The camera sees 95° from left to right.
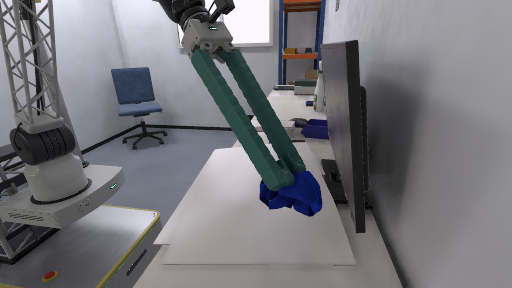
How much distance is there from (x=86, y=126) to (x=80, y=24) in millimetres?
1125

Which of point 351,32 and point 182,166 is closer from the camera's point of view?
point 351,32

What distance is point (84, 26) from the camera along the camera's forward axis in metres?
2.665

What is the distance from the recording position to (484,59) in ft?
0.792

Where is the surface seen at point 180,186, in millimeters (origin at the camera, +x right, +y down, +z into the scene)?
(-651, 367, 2044)

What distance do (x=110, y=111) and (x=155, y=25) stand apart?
1.254 m

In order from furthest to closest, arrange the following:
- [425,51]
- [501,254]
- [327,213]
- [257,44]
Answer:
[257,44] > [327,213] > [425,51] > [501,254]

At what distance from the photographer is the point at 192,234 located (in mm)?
468

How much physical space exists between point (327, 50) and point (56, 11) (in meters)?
3.019

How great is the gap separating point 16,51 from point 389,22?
9.382 ft

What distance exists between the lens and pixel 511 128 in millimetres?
207

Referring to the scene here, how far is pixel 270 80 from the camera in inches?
119.24

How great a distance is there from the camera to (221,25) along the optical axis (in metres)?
0.448

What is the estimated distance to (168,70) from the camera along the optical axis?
10.586 ft

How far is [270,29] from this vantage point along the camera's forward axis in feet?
9.091

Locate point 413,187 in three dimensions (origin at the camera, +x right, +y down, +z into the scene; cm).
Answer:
(24.9, 6.9, 37.5)

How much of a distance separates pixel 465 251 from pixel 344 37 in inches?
40.82

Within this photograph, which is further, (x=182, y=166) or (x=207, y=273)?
(x=182, y=166)

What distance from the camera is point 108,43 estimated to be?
118.29 inches

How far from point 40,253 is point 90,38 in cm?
260.3

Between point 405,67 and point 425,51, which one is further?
point 405,67

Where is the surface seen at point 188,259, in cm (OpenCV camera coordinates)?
(-11.9, 20.3, 41.7)

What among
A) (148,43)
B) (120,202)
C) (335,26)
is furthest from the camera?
(148,43)
